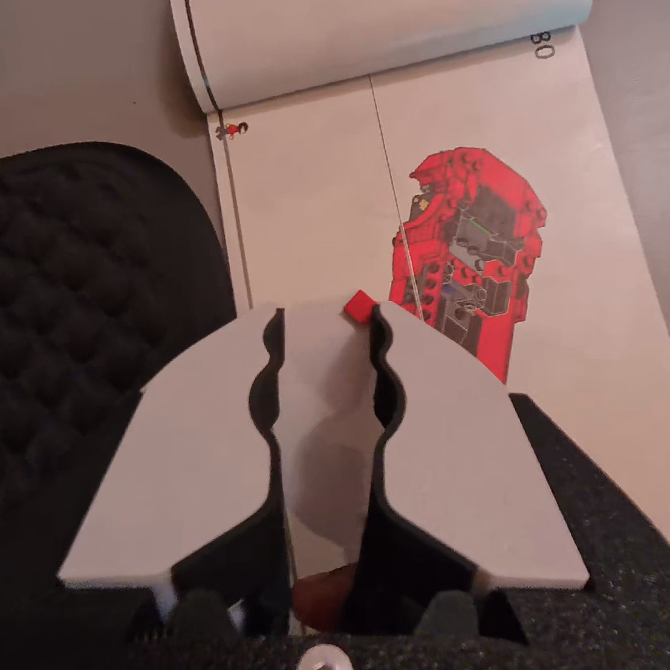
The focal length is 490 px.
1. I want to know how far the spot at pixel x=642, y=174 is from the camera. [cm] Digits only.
15.1
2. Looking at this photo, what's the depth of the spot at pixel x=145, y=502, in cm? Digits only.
7.2
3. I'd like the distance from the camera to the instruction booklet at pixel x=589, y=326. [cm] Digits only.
14.6
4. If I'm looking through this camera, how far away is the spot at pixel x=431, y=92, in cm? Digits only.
16.2
